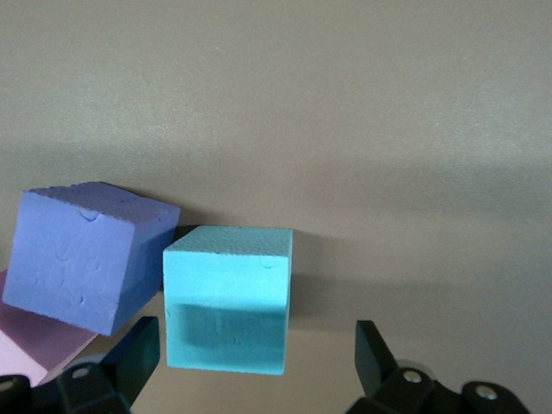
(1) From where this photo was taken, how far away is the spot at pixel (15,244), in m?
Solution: 0.161 m
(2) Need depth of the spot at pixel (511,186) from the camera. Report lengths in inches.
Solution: 7.6 in
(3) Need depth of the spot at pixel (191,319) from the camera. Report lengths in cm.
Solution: 15.9 cm
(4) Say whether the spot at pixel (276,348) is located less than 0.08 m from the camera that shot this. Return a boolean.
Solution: False
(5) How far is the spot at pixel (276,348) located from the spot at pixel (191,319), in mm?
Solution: 43 mm
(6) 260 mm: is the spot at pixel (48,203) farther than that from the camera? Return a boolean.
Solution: False
